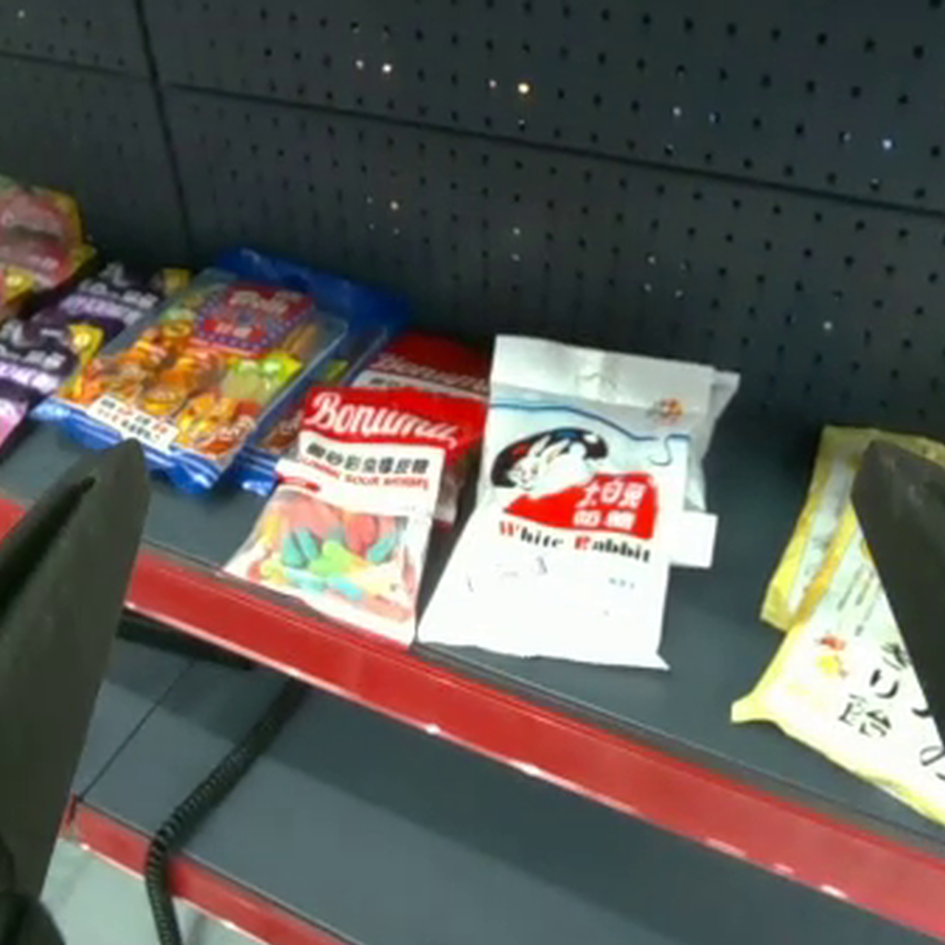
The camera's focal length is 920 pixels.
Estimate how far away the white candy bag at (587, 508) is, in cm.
53.8
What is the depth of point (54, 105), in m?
0.77
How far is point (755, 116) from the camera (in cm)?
54.0
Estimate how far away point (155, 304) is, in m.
0.72
